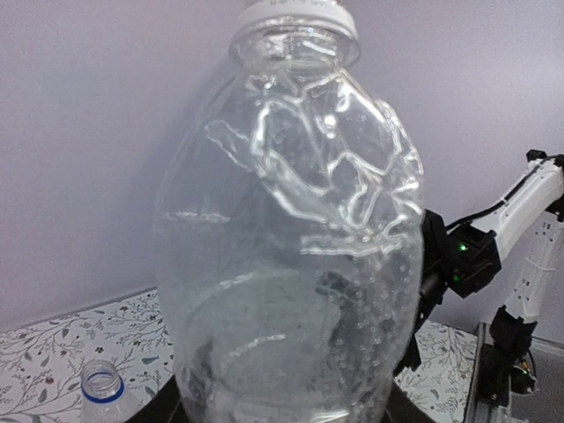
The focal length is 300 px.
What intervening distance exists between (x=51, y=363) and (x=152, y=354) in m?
0.19

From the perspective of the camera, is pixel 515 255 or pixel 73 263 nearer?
pixel 73 263

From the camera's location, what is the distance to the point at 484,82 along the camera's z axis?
56.4cm

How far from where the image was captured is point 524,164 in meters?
0.54

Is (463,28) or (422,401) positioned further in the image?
(463,28)

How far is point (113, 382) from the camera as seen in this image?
158mm

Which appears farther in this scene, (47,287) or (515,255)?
(515,255)

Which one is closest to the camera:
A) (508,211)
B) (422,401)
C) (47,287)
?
(508,211)

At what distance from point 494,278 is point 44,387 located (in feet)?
3.19

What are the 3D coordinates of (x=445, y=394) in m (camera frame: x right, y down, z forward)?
(0.296, 0.332, 0.408)

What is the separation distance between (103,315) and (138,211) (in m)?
0.25

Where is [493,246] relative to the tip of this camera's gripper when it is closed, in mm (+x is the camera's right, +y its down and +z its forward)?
(260, -5, 207)

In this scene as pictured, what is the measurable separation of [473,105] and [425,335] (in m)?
0.56

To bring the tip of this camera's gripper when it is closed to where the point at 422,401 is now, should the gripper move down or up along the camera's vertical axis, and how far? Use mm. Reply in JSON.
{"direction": "down", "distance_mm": 277}

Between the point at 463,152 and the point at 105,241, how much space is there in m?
0.85

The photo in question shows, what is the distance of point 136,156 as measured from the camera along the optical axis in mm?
608

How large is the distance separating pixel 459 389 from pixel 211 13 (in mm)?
1009

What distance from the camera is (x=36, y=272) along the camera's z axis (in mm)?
459

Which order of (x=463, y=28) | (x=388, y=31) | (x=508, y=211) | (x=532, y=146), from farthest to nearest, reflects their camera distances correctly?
(x=388, y=31) → (x=463, y=28) → (x=532, y=146) → (x=508, y=211)

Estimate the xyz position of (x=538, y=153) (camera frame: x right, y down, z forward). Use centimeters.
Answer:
(39.7, -8.3, 33.5)

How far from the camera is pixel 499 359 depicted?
16.72 inches

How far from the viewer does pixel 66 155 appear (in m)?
0.48

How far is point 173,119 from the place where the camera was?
661 millimetres

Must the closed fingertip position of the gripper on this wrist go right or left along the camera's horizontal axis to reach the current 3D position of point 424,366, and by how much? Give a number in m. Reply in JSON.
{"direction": "right", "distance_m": 0.286}

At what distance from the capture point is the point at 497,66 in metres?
0.54

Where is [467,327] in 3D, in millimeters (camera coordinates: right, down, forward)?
(512, 325, 663)

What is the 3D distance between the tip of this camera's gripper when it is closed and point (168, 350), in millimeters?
486
